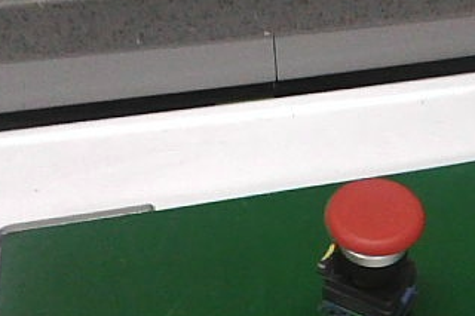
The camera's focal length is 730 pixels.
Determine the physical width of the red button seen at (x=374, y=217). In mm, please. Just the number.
38
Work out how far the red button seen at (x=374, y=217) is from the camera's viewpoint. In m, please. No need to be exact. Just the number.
0.28
